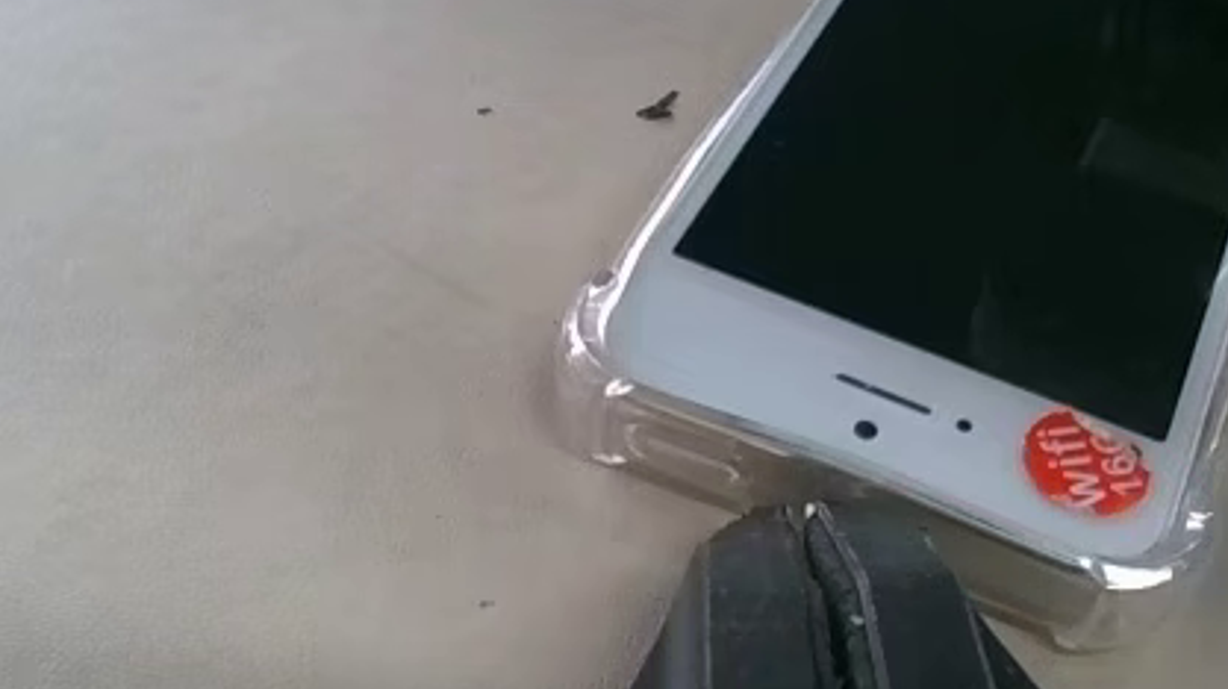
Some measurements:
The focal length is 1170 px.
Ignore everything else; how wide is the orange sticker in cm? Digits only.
1.1
